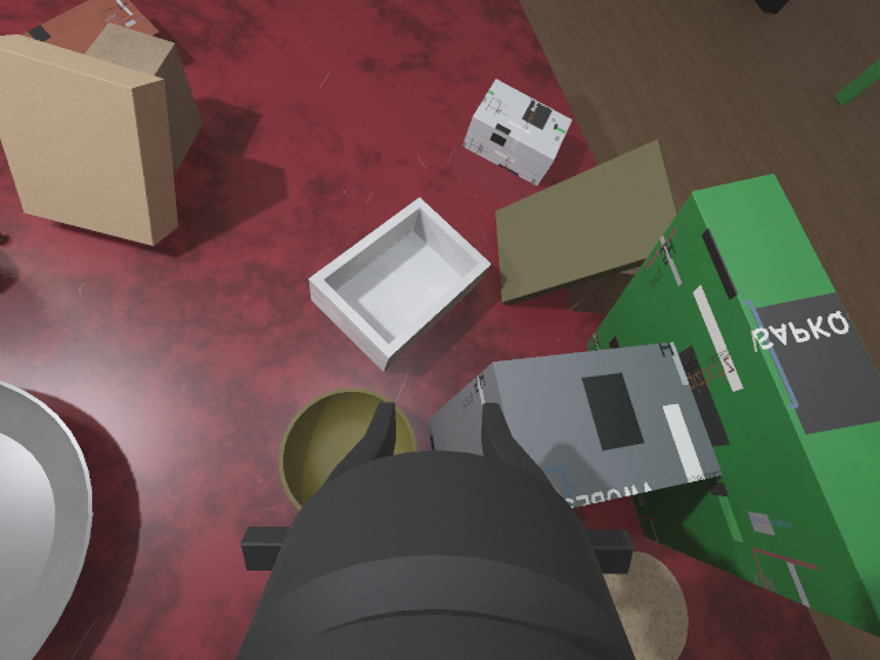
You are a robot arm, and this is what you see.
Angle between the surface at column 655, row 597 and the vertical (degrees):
90
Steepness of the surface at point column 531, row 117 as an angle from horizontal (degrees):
0
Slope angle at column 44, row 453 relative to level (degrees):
31
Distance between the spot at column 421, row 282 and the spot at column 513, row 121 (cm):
21
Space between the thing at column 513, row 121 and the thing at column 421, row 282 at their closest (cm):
12
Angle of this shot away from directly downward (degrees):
25
